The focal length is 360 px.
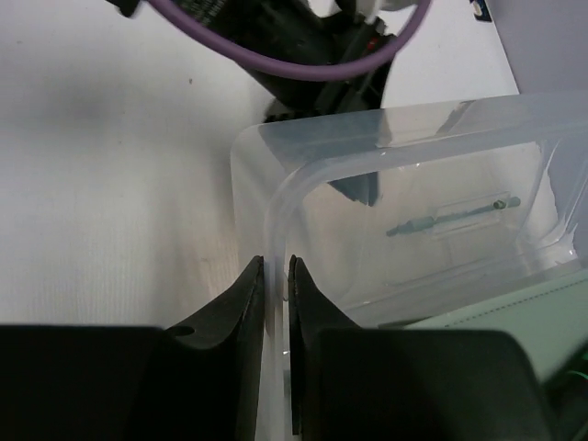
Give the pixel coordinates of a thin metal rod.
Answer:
[451, 216]

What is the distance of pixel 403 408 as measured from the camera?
3.0 centimetres

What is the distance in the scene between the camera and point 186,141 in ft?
1.219

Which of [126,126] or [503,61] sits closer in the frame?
[126,126]

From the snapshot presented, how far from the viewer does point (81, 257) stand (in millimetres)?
314

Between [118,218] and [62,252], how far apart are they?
54mm

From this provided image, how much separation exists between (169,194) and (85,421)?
0.342 metres

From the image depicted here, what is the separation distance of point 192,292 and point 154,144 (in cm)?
15.3

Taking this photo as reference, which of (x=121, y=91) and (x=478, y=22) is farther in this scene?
(x=478, y=22)

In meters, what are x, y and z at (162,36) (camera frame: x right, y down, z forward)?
(-0.147, -0.212, 0.398)

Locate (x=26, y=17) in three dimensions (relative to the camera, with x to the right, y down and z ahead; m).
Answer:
(-0.270, -0.210, 0.359)

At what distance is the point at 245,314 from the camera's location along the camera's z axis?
0.089 metres

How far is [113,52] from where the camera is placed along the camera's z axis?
375 mm

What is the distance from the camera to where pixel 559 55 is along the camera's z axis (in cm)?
49.7

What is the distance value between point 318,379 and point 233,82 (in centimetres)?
42.1

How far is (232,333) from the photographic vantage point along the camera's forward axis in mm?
74

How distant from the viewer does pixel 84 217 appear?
1.062ft

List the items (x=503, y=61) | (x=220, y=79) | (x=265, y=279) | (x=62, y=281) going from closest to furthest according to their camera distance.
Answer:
(x=265, y=279) → (x=62, y=281) → (x=220, y=79) → (x=503, y=61)
